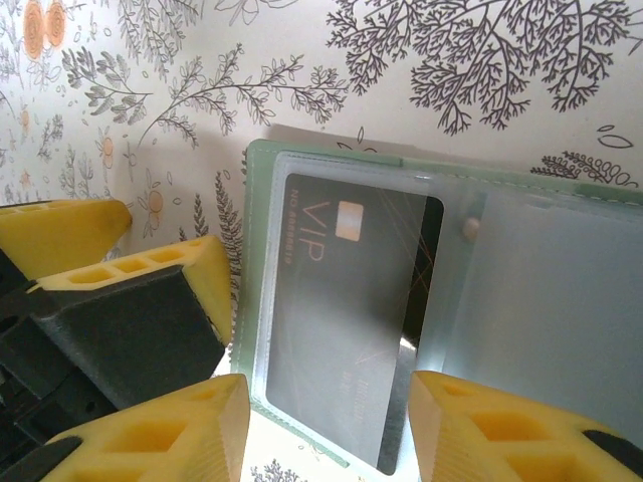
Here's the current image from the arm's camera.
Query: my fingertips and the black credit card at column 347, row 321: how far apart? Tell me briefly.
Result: Close to 3.2 cm.
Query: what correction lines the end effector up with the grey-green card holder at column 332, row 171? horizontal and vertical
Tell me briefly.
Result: 0.1 cm right and 4.0 cm up.
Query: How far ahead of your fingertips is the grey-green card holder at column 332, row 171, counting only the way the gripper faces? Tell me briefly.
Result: 4.8 cm in the pointing direction.
